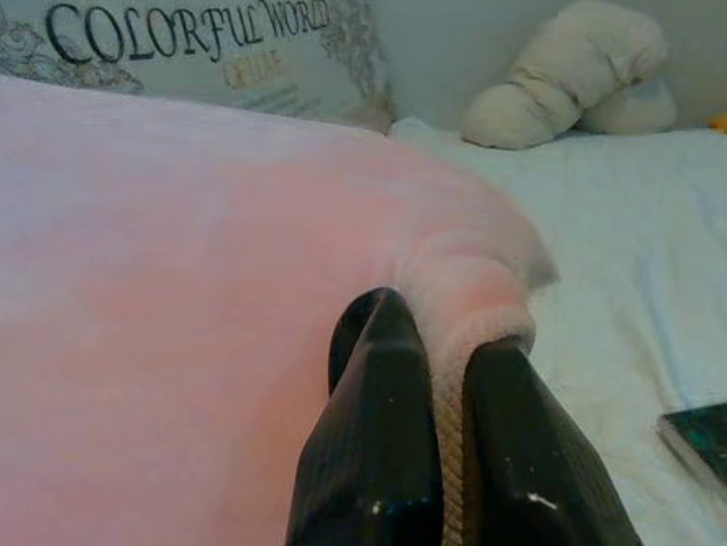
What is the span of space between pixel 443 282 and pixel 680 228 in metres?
0.785

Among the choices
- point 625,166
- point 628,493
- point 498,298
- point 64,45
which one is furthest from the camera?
point 625,166

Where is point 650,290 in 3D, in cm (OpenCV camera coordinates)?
(31.7, 2.0, 60.5)

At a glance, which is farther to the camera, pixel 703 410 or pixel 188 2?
pixel 188 2

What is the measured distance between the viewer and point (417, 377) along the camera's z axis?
65 millimetres

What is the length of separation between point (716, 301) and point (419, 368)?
24.88 inches

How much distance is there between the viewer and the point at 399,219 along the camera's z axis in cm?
11.1

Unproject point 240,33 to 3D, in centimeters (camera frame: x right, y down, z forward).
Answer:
(-18.8, -36.5, 85.8)

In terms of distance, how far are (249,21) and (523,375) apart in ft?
3.066

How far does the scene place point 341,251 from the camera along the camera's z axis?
122 millimetres

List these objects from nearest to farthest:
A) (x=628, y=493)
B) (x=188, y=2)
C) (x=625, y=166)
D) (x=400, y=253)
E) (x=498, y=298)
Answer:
(x=498, y=298) < (x=400, y=253) < (x=628, y=493) < (x=188, y=2) < (x=625, y=166)

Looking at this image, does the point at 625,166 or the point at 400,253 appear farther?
the point at 625,166

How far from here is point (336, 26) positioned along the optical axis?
1194mm

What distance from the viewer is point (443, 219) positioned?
0.385 feet

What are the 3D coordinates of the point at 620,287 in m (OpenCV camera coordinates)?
(0.288, 0.017, 0.615)

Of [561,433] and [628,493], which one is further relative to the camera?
[628,493]

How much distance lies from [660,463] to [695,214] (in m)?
0.523

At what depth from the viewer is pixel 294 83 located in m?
0.994

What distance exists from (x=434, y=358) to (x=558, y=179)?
3.088 ft

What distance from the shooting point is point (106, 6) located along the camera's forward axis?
633 mm

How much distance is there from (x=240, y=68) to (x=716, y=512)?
0.795 metres

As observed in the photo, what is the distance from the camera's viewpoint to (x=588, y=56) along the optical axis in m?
1.128

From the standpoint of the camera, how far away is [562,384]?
474 millimetres
